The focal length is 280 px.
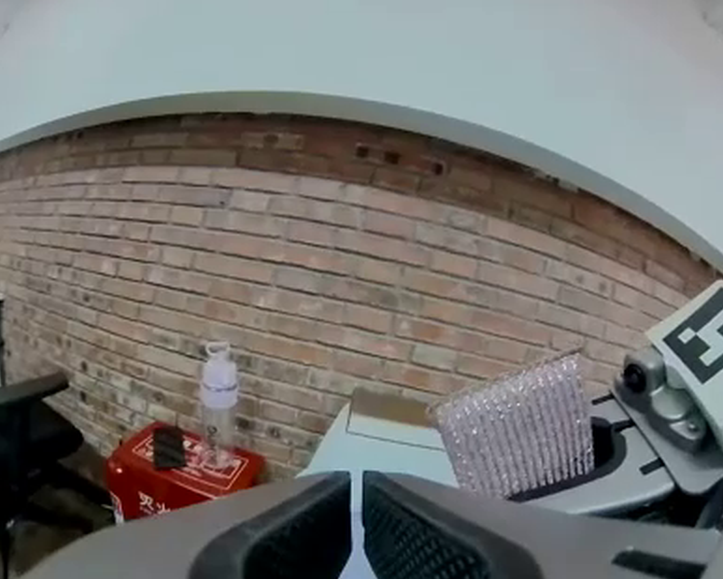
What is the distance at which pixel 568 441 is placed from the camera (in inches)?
4.73

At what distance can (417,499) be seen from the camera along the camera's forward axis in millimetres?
74

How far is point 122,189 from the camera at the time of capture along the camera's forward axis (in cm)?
74.4

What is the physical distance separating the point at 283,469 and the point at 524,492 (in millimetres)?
761

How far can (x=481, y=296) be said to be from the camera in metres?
0.69

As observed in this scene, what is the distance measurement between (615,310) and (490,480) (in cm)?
89.4

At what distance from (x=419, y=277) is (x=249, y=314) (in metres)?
0.45

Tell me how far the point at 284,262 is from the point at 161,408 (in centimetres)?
59.4

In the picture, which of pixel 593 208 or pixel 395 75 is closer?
pixel 395 75

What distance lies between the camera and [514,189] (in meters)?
0.71

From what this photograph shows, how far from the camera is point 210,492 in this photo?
19.21 inches

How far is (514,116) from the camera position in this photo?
0.56 m

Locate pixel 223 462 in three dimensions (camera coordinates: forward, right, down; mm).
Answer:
(575, -348, 422)

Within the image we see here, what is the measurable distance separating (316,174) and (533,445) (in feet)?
2.43

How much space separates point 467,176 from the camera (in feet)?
2.33

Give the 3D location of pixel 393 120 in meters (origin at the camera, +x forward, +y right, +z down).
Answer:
(0.641, 0.076, -0.407)

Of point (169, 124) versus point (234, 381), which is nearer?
point (234, 381)

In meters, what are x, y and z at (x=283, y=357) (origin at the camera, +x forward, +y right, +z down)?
(0.699, -0.204, 0.174)

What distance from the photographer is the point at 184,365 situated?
70.7 cm

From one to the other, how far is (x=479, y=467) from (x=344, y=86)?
72.1 cm
